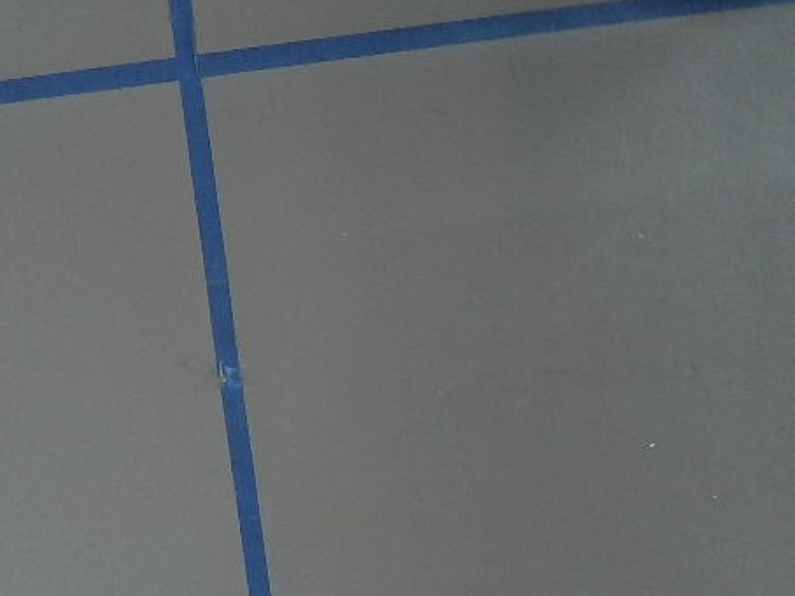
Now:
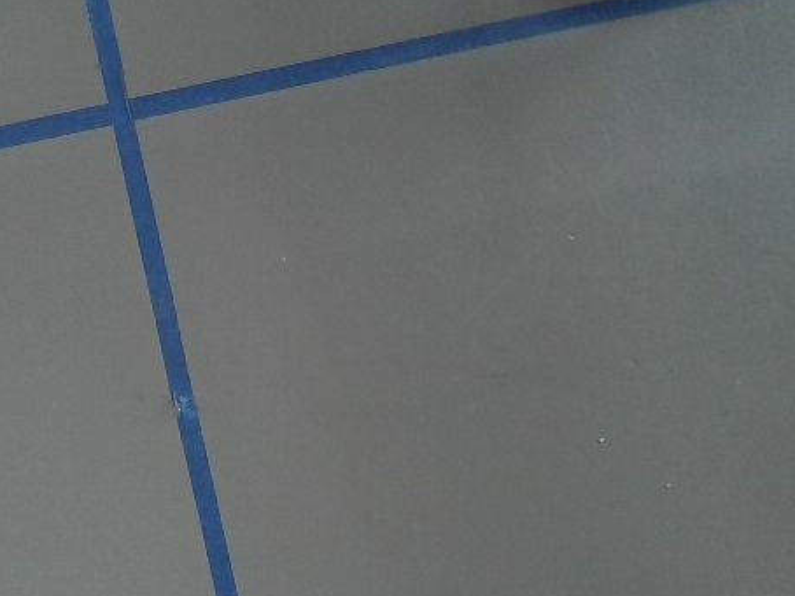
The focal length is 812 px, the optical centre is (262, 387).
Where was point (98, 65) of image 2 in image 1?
[169, 17]
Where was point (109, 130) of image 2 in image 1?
[175, 85]
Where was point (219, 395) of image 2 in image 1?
[266, 368]
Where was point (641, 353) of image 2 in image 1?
[701, 359]
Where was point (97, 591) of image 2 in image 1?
[125, 557]
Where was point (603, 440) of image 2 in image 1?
[653, 446]
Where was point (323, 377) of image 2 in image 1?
[373, 358]
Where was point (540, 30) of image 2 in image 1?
[628, 17]
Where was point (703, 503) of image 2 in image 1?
[748, 518]
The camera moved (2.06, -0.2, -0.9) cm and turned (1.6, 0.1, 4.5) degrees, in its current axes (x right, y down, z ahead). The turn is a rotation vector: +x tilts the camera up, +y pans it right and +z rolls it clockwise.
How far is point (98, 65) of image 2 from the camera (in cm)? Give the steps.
Same point in image 1: (169, 17)
Lens distortion: small
With the camera's turn undone = (169, 17) rotated by (-1.6, -0.1, -4.5) degrees = (141, 52)
Disparity in x = 141 - 98 = 43 px
Pixels from centre = 141 - 262 = -121 px
Depth = (focal length * move right - pixels from centre * move ahead) / disparity = (812 * 2.06 - (-121) * (-0.9)) / 43 = (1672.72 - 108.9) / 43 = 1563.82 / 43 = 36.4 cm
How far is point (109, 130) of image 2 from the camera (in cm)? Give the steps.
Same point in image 1: (175, 85)
Lens distortion: small
With the camera's turn undone = (175, 85) rotated by (-1.6, -0.1, -4.5) degrees = (152, 118)
Disparity in x = 152 - 109 = 43 px
Pixels from centre = 152 - 262 = -110 px
Depth = (focal length * move right - pixels from centre * move ahead) / disparity = (812 * 2.06 - (-110) * (-0.9)) / 43 = (1672.72 - 99) / 43 = 1573.72 / 43 = 36.6 cm
